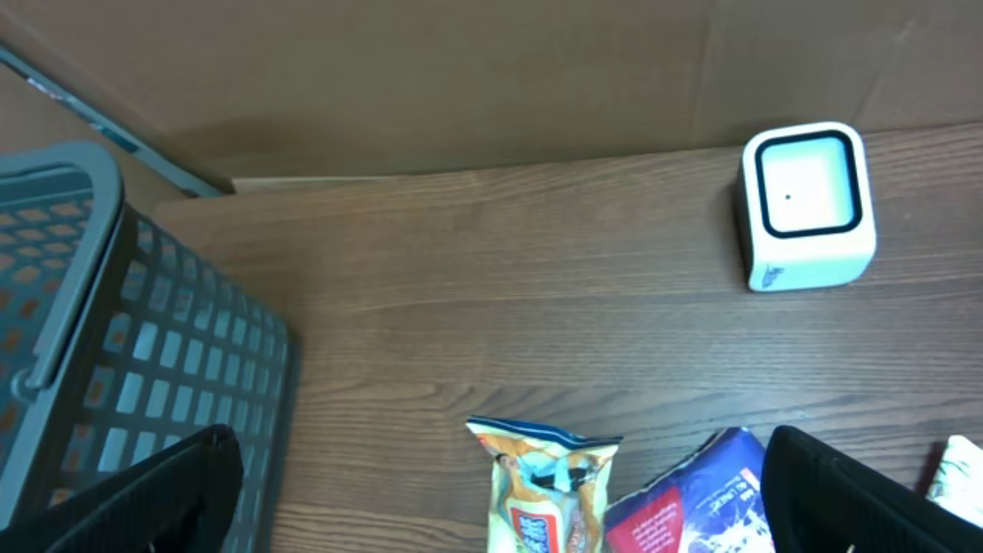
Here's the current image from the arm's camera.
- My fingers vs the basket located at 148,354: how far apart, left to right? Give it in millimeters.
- Left by 241mm.
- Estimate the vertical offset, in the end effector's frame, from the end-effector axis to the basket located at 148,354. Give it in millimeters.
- Down by 129mm.
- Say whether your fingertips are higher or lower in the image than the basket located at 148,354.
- Lower.
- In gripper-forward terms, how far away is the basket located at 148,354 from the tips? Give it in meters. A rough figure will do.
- 0.22m.
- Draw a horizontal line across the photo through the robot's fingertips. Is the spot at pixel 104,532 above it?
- No.
